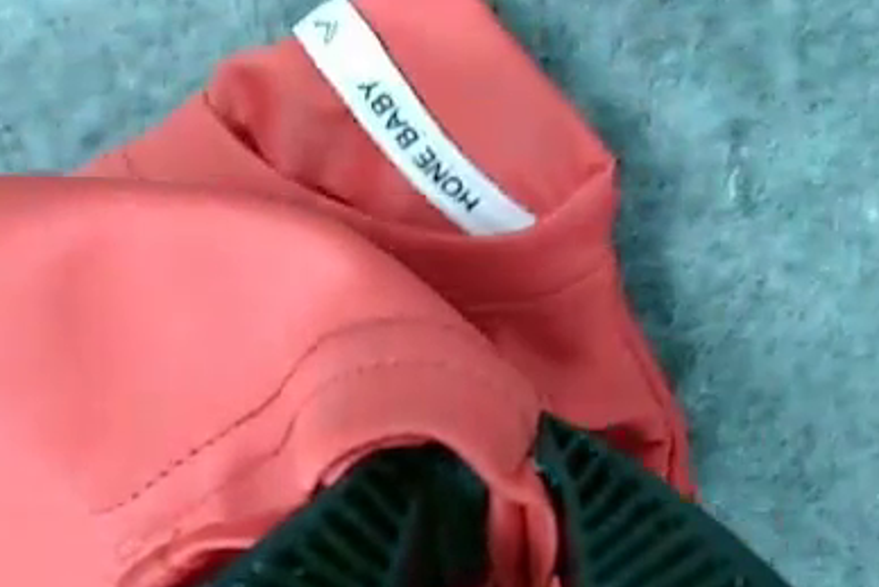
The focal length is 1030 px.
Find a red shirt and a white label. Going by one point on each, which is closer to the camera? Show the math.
Red shirt: at (118, 332), depth ≈ 14.3 cm
White label: at (413, 141), depth ≈ 17.4 cm
Compare the depths: 14.3 < 17.4
Closer: red shirt
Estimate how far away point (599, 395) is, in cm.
17.9
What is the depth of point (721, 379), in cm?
20.9
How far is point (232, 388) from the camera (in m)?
0.14
